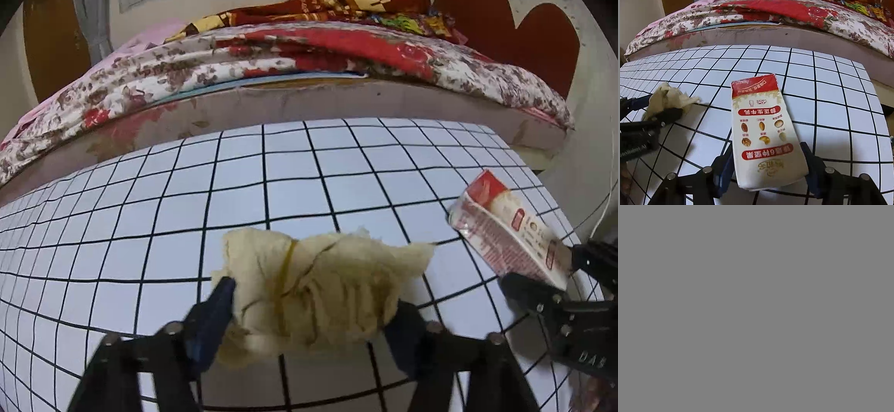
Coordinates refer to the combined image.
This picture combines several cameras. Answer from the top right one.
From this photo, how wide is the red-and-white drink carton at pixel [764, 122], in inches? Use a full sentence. The width across the red-and-white drink carton at pixel [764, 122] works out to 1.9 in.
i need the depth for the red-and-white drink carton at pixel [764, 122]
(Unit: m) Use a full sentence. Measured from the camera, the red-and-white drink carton at pixel [764, 122] is 0.107 m away.
